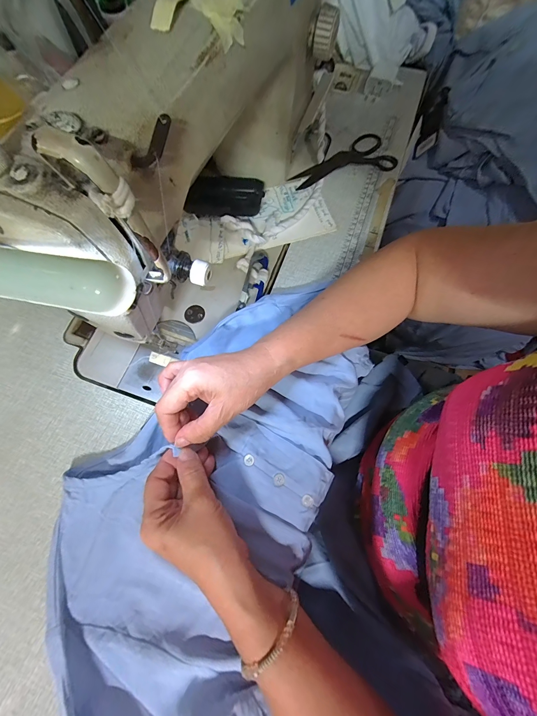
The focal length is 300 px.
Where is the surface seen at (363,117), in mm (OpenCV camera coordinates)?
(166, -421, 528)

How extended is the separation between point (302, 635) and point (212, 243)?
1.349ft

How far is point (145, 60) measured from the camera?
18.2cm

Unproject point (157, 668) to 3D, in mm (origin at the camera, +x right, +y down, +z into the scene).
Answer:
(-89, 250, 243)

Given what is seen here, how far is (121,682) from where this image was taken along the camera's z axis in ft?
0.816

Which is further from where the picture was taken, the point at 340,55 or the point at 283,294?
the point at 340,55

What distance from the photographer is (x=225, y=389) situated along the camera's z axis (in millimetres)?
262

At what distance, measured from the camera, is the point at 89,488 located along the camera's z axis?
0.280m

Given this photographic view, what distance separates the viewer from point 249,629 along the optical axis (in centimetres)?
21.4

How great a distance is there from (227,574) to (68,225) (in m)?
0.244

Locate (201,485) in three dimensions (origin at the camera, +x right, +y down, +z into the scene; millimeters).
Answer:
(-55, 104, 247)

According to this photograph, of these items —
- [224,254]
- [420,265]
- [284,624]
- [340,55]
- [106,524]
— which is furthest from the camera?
[340,55]

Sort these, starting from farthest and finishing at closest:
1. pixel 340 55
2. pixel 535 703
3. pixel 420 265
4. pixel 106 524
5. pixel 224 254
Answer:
1. pixel 340 55
2. pixel 224 254
3. pixel 420 265
4. pixel 106 524
5. pixel 535 703

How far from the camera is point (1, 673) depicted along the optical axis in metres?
0.252

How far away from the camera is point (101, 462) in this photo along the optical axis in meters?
0.300

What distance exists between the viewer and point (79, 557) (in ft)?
0.886

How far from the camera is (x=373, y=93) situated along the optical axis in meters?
0.506

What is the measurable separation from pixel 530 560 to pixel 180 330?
353 millimetres

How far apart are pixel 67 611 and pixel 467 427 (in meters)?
0.368

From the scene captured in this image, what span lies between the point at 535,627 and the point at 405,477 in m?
0.153

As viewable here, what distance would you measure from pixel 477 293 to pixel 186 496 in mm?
309

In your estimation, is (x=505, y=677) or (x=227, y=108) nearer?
(x=505, y=677)

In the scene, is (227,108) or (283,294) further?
(283,294)
